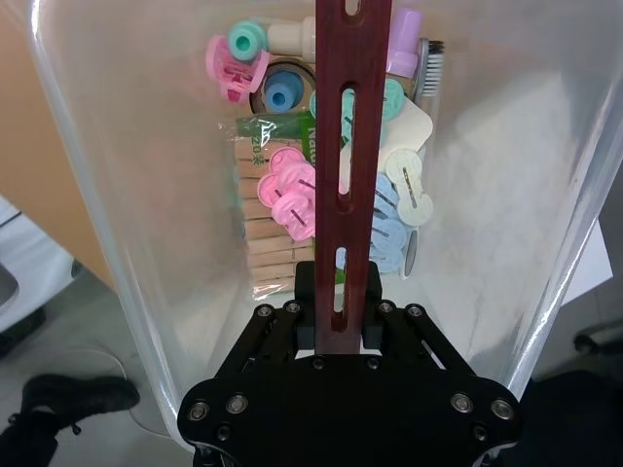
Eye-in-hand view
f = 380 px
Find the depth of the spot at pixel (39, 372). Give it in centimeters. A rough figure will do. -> 108 centimeters
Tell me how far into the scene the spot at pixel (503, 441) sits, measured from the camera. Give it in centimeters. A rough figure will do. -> 10 centimeters
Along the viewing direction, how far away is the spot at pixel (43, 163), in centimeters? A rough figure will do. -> 37 centimeters
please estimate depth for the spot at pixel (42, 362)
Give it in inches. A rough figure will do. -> 42 inches
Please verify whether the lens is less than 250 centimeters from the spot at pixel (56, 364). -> yes
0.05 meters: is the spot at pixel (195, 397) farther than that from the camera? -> yes
